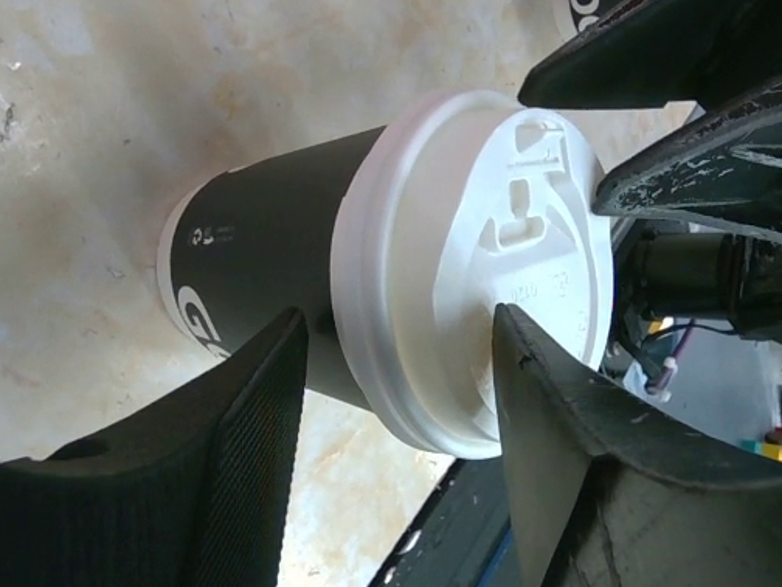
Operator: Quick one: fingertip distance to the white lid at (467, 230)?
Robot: 2.7 cm
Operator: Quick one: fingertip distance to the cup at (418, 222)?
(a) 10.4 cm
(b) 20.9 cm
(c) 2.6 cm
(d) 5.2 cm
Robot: (c)
